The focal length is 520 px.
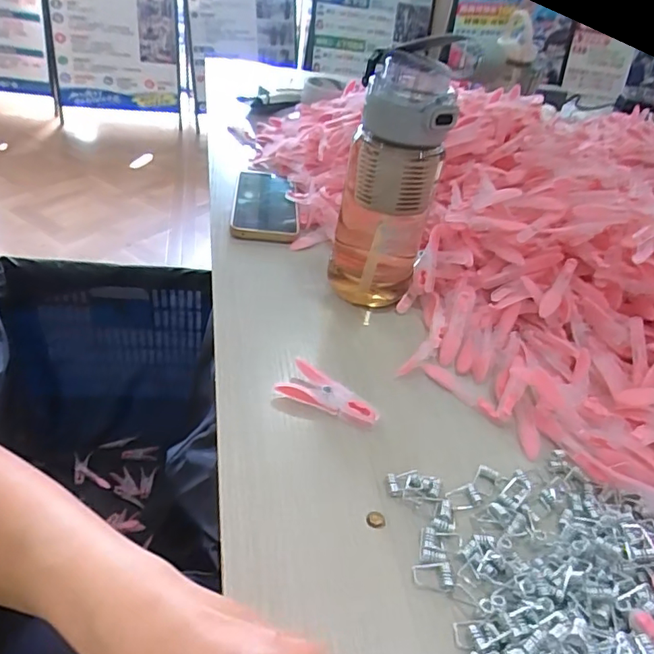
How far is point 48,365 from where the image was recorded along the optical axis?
3.991 ft

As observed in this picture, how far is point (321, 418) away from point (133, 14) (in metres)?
2.730

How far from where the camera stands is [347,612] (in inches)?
10.97

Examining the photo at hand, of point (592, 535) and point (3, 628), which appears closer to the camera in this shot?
point (592, 535)

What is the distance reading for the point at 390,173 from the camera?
0.429 m

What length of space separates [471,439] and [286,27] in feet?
8.349

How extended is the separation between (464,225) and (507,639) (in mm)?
361

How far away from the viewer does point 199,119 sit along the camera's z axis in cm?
258.4

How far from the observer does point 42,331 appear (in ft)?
3.708

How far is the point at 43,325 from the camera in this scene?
111.6cm

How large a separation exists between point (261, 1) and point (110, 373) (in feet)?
6.362

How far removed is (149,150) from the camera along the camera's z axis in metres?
2.400

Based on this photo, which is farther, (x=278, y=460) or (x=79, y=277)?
(x=79, y=277)

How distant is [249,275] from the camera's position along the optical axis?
20.94 inches

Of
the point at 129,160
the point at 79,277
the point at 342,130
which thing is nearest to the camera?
the point at 342,130

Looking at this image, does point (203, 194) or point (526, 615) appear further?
point (203, 194)

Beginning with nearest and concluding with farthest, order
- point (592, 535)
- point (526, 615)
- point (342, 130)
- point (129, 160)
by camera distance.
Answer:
point (526, 615) < point (592, 535) < point (342, 130) < point (129, 160)

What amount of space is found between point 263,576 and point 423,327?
0.262 m

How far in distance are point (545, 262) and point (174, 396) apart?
3.300 ft

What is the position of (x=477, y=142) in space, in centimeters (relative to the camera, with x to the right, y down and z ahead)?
(16.6, -20.4, 57.4)

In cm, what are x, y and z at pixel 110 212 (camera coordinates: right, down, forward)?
(-83.9, -44.6, 201.1)

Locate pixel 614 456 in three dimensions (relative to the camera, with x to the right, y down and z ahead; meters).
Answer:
(0.204, 0.092, 0.368)

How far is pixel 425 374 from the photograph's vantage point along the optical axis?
16.99 inches
